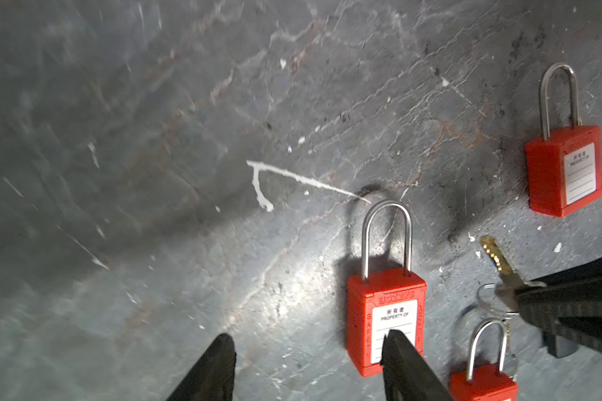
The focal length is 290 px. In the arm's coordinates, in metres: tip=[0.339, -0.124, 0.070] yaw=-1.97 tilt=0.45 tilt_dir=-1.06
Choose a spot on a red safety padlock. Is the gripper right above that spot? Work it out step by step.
Red safety padlock: pixel (386, 295)
Where the gripper would land: (272, 277)
Error right in the image ≈ 0.056 m
Error up in the image ≈ -0.009 m
Image right, in the arm's axes = (cos(yaw), sin(yaw)) = (cos(-1.97), sin(-1.97)) = (-0.389, -0.921)
Image up, in the arm's axes = (-sin(yaw), cos(yaw)) = (0.921, -0.389)
Move = error right × image right + error up × image up = 0.056 × (-0.389, -0.921) + (-0.009) × (0.921, -0.389) = (-0.030, -0.048) m
Target = tip + move = (0.339, -0.124) + (-0.030, -0.048) = (0.309, -0.172) m
Distance to move = √((-0.030)² + (-0.048)²) = 0.057 m
Lined up (within 0.02 m)? 0.057 ≥ 0.02, so no
